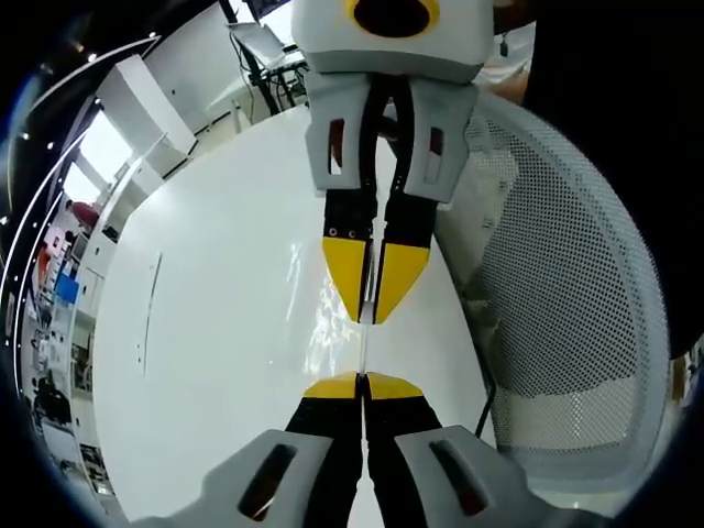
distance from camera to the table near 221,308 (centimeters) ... 30.7
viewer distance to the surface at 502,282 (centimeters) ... 21.9
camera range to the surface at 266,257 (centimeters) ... 32.9
